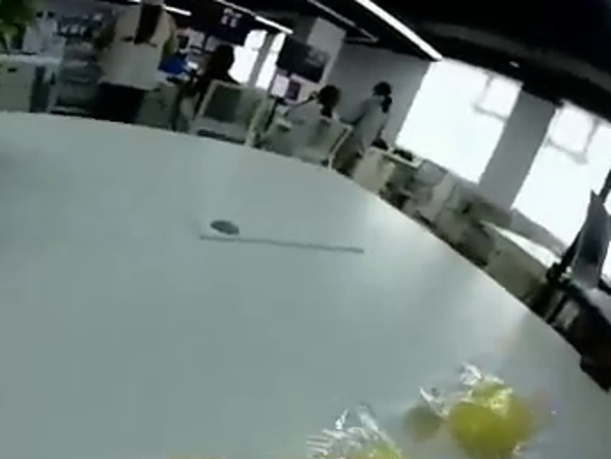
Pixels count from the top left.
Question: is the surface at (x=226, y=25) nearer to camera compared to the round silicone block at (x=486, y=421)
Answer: no

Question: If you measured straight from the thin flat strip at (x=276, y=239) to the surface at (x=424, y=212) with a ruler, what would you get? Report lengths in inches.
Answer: Roughly 196.6 in.

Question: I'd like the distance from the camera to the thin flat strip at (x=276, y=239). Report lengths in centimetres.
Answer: Close to 52.1 cm.

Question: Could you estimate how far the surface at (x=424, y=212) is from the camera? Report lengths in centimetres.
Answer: About 519.1 cm.

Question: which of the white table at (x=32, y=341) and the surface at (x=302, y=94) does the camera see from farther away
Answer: The surface at (x=302, y=94), by depth.

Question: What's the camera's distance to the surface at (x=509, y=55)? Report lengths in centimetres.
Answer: Roughly 378.1 cm.

